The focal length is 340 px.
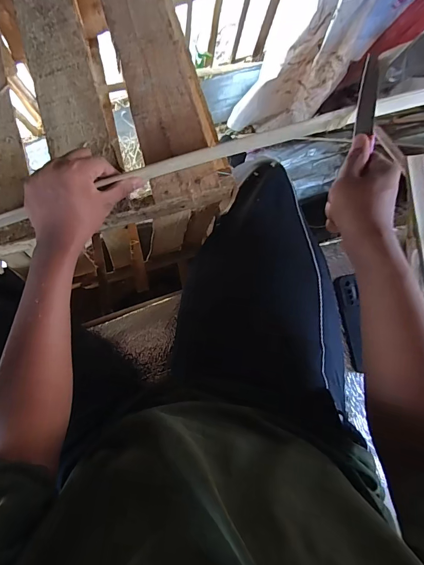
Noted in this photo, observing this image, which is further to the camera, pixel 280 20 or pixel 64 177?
pixel 280 20

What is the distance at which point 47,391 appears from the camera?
34.4cm

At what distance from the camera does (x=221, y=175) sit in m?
0.454

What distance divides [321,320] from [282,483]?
0.790ft

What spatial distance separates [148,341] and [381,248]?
1.201 feet

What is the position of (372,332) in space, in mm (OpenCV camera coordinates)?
(160, 56, 406)

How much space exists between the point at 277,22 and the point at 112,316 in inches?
45.16

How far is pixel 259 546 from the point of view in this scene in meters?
0.222

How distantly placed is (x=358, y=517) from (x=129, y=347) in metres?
0.413

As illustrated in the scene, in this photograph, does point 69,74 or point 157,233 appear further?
point 157,233

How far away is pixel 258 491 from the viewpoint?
0.280 metres

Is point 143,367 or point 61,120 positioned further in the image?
point 143,367

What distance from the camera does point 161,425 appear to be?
349mm

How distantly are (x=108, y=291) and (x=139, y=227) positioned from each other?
0.524 feet

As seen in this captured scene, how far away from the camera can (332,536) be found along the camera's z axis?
9.37 inches

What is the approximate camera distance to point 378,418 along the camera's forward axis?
38.7 centimetres

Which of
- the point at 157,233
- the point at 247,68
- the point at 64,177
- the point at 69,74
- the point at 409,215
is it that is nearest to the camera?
the point at 64,177

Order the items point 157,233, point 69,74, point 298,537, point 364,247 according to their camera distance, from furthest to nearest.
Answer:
1. point 157,233
2. point 69,74
3. point 364,247
4. point 298,537

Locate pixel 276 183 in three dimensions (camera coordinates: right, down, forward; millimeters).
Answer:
(88, -151, 581)

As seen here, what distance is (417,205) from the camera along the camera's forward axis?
618 mm

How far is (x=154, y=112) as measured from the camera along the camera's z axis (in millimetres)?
458

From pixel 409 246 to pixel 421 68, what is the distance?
0.992 m

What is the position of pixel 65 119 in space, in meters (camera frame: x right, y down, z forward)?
(-0.205, -0.219, 0.448)
